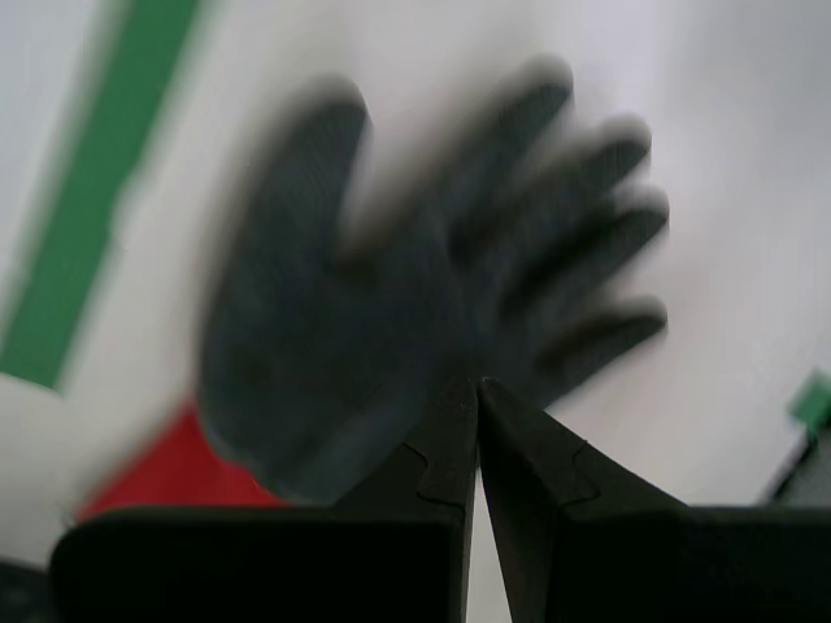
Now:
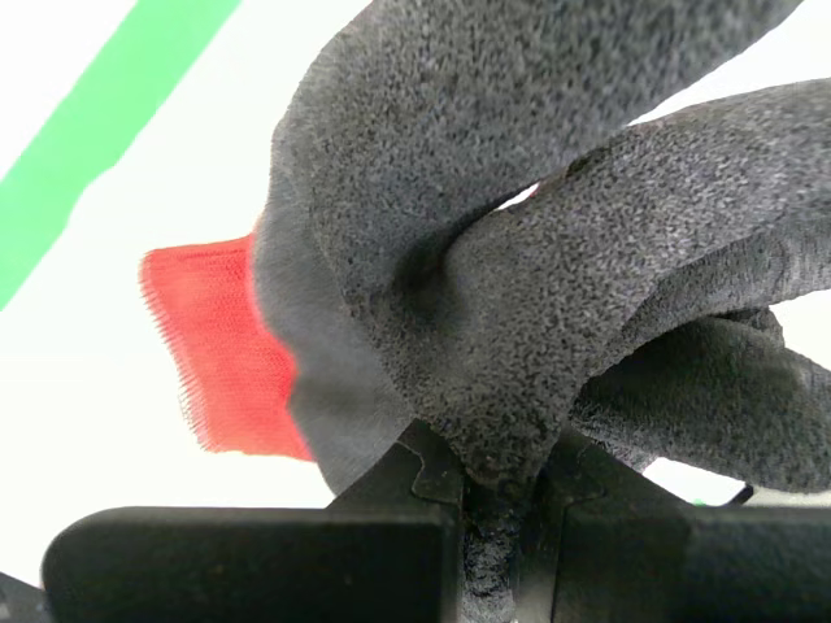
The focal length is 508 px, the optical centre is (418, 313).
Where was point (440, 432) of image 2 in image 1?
on the gripper
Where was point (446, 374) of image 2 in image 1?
moved
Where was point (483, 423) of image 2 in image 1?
on the gripper
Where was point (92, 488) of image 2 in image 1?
hidden
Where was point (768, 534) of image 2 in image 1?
on the gripper
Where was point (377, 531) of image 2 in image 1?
on the gripper
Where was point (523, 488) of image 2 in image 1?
on the gripper
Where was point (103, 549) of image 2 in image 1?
on the gripper
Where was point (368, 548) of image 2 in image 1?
on the gripper
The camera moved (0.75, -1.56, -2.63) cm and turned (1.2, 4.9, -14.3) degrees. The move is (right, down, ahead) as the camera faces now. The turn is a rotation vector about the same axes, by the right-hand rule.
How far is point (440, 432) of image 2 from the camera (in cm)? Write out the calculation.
In image 1: it moves with the camera, so can't triangulate
Depth ≈ 7.5 cm
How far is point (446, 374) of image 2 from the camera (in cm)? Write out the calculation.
In image 1: it moved, so can't triangulate
Depth ≈ 9.1 cm
